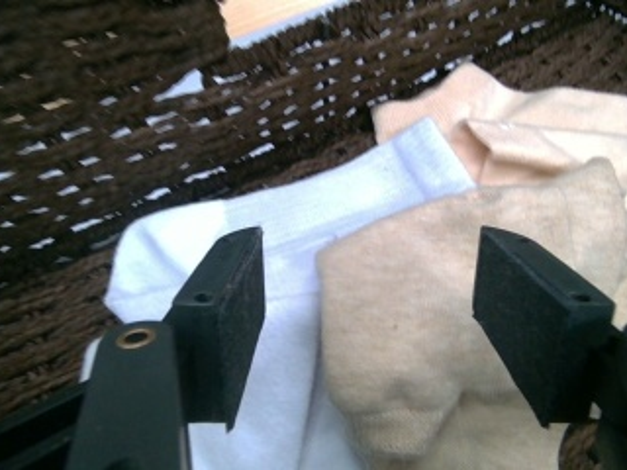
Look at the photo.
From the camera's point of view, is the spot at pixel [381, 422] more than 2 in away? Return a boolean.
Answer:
True
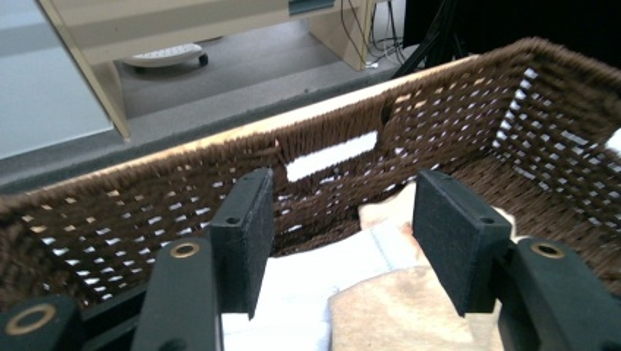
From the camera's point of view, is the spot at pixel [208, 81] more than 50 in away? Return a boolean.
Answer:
True
